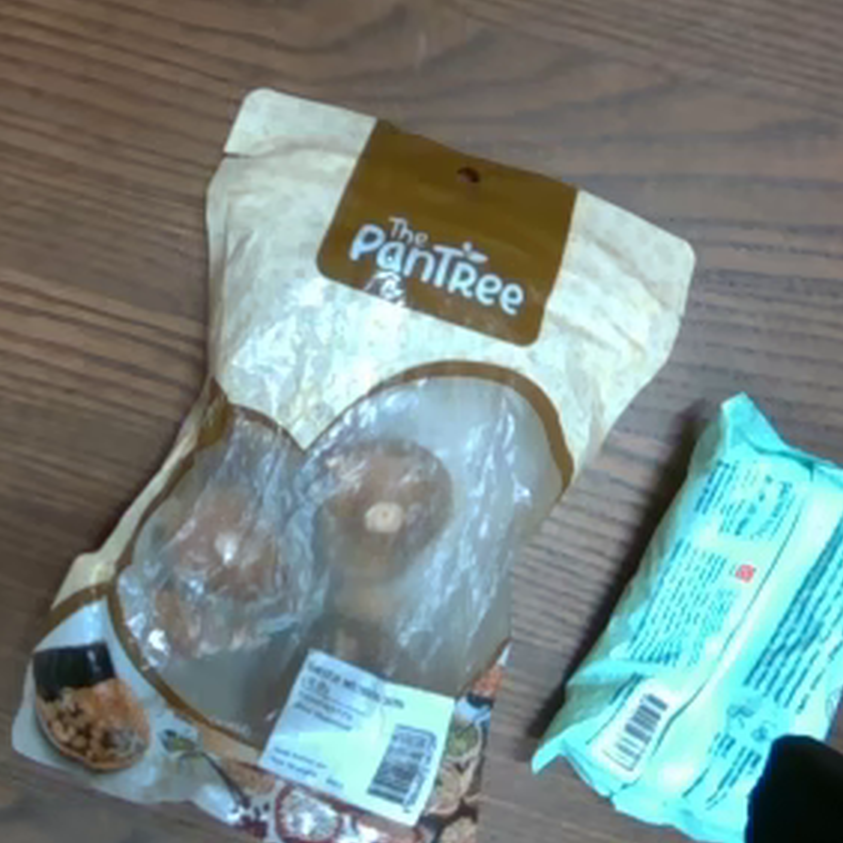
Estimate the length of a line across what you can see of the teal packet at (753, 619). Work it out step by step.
Actual span ≈ 12.1 cm
Opposite edges: (643, 821), (837, 467)
Span in pixels = √((837 − 643)² + (821 − 467)²) = 404 px
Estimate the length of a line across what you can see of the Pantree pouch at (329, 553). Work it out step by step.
Actual span ≈ 21.7 cm
Opposite edges: (226, 822), (481, 161)
Span in pixels = √((481 − 226)² + (822 − 161)²) = 708 px
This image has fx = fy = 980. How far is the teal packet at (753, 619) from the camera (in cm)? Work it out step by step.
Depth = focal length × actual span ÷ span in pixels = 980 × 12.1 ÷ 404 = 29.4 cm
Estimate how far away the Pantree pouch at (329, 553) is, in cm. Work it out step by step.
Depth = focal length × actual span ÷ span in pixels = 980 × 21.7 ÷ 708 = 30.0 cm
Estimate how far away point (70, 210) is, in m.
0.321
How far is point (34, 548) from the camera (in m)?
0.315
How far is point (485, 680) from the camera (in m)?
0.284
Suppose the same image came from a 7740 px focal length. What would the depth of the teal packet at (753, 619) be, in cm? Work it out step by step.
Depth = focal length × actual span ÷ span in pixels = 7740 × 12.1 ÷ 404 = 231.8 cm
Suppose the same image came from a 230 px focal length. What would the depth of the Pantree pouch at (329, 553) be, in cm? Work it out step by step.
Depth = focal length × actual span ÷ span in pixels = 230 × 21.7 ÷ 708 = 7.0 cm
